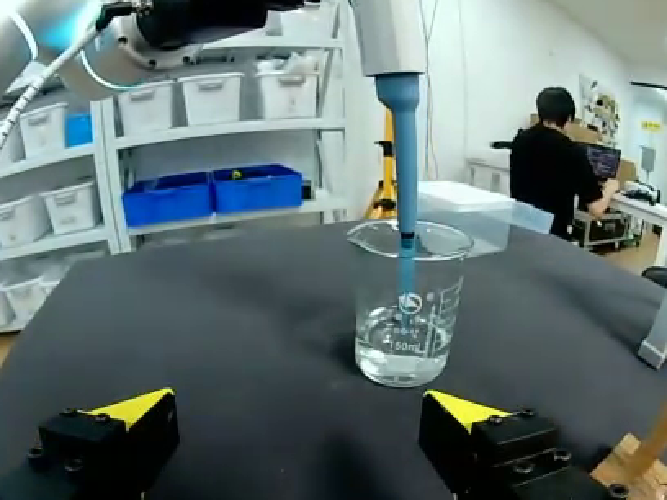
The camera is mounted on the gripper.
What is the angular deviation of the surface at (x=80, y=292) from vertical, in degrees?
90
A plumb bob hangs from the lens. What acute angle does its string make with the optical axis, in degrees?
70
